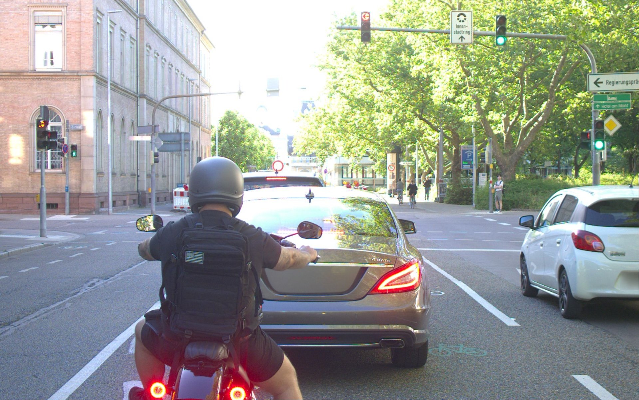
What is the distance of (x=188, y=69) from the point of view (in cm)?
7570

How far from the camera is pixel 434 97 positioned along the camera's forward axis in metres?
70.2

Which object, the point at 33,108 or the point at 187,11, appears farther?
the point at 187,11

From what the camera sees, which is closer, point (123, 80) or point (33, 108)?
point (33, 108)

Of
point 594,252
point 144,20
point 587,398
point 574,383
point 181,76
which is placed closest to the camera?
point 587,398

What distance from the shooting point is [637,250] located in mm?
11600

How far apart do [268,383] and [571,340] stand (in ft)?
20.7

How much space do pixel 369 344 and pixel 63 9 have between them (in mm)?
42805

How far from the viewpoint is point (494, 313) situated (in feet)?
43.0

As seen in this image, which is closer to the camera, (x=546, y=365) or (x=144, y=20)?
(x=546, y=365)

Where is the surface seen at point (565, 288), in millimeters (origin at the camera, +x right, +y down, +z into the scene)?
(2808, 1034, 12914)

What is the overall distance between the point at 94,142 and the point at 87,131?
571 mm

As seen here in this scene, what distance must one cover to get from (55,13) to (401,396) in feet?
142

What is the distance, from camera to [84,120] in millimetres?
48428

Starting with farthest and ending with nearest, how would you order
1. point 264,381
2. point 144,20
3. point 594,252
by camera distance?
point 144,20 → point 594,252 → point 264,381

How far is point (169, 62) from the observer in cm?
6741

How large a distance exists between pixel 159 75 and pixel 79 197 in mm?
16737

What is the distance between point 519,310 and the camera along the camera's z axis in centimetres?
1329

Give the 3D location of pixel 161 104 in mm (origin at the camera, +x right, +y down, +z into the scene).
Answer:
(-8694, -5054, 63690)

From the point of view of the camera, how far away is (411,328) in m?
8.08

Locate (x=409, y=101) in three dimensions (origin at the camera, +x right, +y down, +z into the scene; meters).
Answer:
(5.91, -6.02, 73.10)

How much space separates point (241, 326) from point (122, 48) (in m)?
50.4

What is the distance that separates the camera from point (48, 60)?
160 ft
